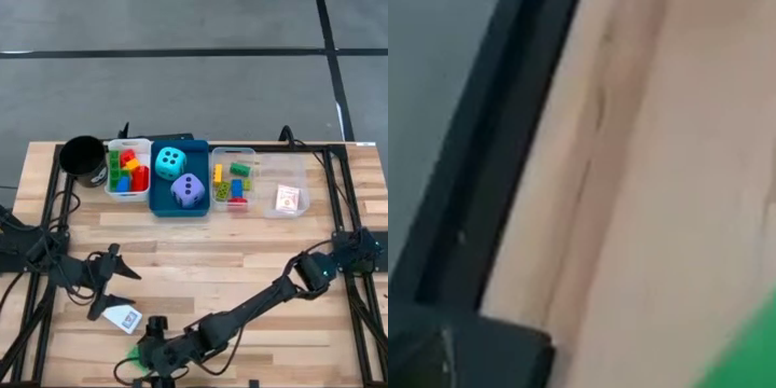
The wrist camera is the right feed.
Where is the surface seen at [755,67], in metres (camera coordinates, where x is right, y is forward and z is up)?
(0.040, 0.194, 0.029)

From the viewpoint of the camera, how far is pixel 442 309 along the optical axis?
6.59 inches

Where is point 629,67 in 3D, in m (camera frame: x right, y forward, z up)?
(0.012, 0.201, 0.029)

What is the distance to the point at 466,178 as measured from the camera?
0.192m

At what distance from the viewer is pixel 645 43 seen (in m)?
0.204

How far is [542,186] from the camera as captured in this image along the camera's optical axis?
7.37 inches

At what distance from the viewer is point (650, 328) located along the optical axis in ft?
0.538

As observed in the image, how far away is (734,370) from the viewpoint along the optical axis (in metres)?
0.122

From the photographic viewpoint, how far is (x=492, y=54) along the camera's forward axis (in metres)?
0.211

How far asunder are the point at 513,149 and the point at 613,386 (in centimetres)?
6.1

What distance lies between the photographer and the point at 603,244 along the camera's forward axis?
0.580 ft

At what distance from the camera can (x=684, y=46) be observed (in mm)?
201

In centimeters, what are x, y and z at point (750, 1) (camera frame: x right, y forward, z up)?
(4.1, 20.6, 4.6)
